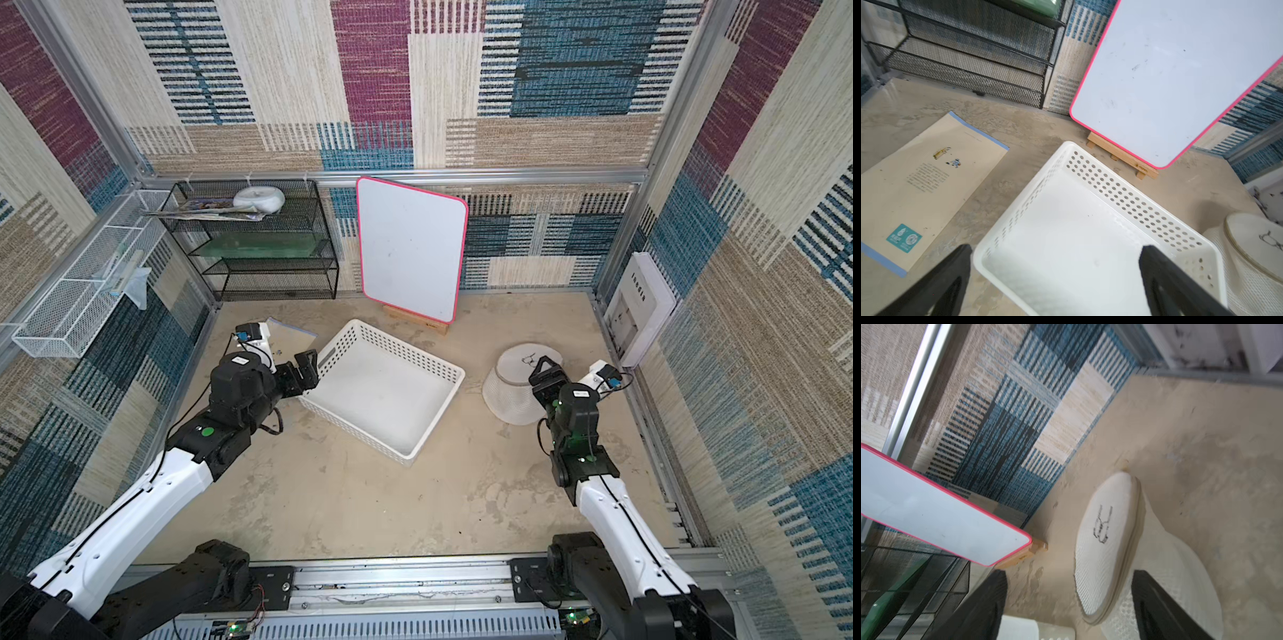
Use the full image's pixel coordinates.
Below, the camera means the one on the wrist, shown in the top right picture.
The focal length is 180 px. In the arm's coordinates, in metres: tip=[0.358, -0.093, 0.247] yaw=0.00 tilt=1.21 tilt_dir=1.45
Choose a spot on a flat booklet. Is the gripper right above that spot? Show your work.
Flat booklet: pixel (909, 185)
Spot straight below the gripper: (1011, 295)
Offset right in the image ≈ -0.192 m
Offset up in the image ≈ 0.135 m
Image right, in the arm's axes = (cos(yaw), sin(yaw)) = (cos(0.00), sin(0.00)) = (1.000, 0.000)
Image up, in the arm's axes = (-sin(yaw), cos(yaw)) = (0.000, 1.000)
Move = offset right × image right + offset up × image up = -0.192 × (1.000, 0.000) + 0.135 × (0.000, 1.000) = (-0.192, 0.135) m
New position = tip + move = (0.358, -0.093) + (-0.192, 0.135) = (0.166, 0.042) m
Length of the move = √((-0.192)² + 0.135²) = 0.235 m
Lined up (within 0.02 m)? 0.235 ≥ 0.02, so no
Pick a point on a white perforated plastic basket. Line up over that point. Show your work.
White perforated plastic basket: pixel (1114, 185)
Spot straight below the gripper: (1011, 295)
Offset right in the image ≈ 0.163 m
Offset up in the image ≈ 0.158 m
Image right, in the arm's axes = (cos(yaw), sin(yaw)) = (cos(0.00), sin(0.00)) = (1.000, 0.000)
Image up, in the arm's axes = (-sin(yaw), cos(yaw)) = (0.000, 1.000)
Move = offset right × image right + offset up × image up = 0.163 × (1.000, 0.000) + 0.158 × (0.000, 1.000) = (0.163, 0.158) m
New position = tip + move = (0.358, -0.093) + (0.163, 0.158) = (0.521, 0.065) m
Length of the move = √(0.163² + 0.158²) = 0.227 m
Lined up before moving (within 0.02 m)? 0.227 ≥ 0.02, so no
